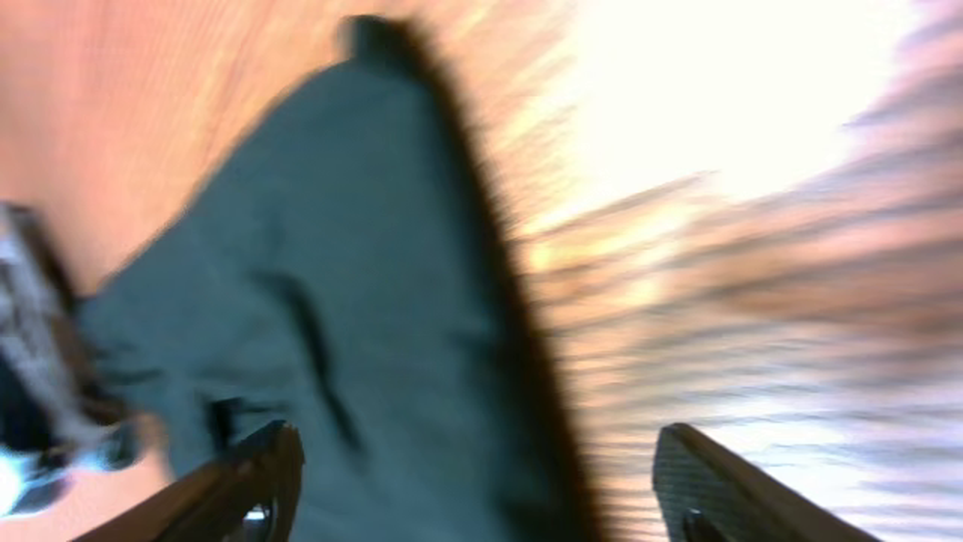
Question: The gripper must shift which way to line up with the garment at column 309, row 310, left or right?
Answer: Left.

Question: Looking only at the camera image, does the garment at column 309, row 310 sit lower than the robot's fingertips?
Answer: No.

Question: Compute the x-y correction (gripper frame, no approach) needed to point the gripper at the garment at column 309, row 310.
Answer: Left: 0.075 meters / down: 0.035 meters.

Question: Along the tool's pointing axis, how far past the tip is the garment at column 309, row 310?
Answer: ~0.116 meters.

